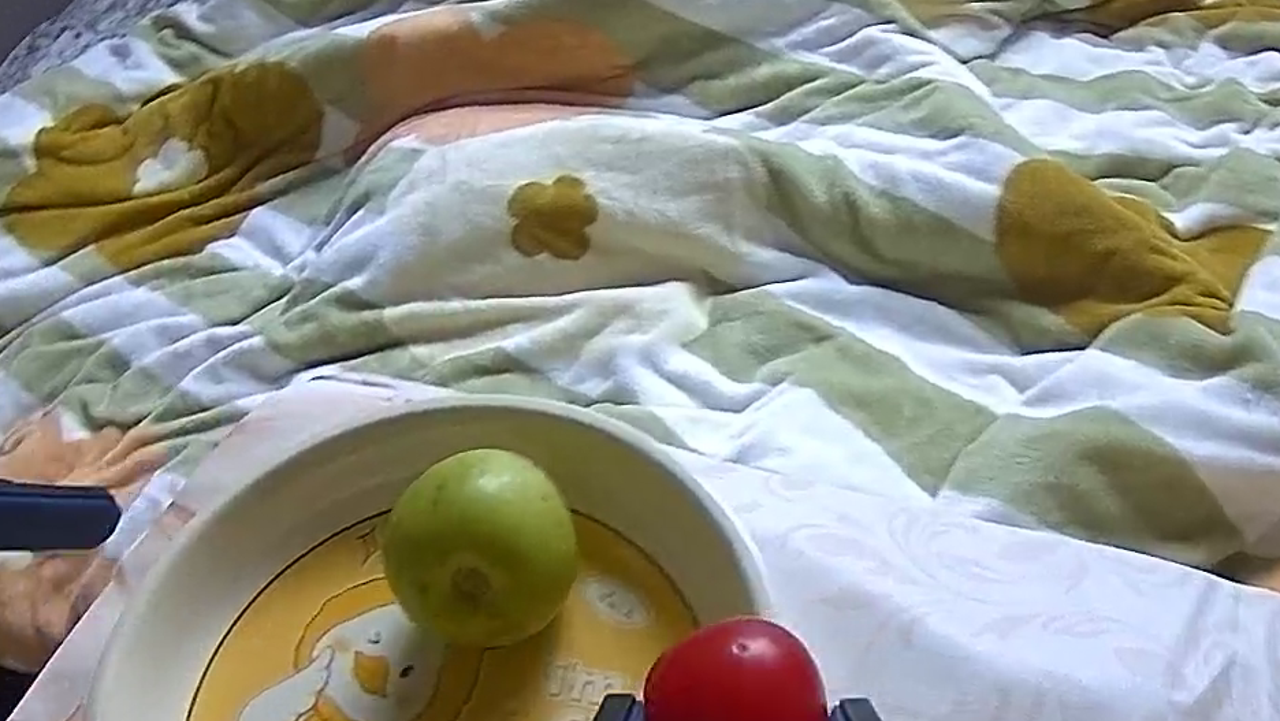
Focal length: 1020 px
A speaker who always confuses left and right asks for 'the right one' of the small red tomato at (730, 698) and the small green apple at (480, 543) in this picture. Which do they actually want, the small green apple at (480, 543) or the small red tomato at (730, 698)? the small green apple
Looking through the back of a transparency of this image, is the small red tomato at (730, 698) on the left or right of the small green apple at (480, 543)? left
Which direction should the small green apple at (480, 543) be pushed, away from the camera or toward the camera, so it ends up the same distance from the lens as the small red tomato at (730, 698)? toward the camera
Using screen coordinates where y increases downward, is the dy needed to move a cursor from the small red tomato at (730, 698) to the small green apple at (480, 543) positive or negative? negative
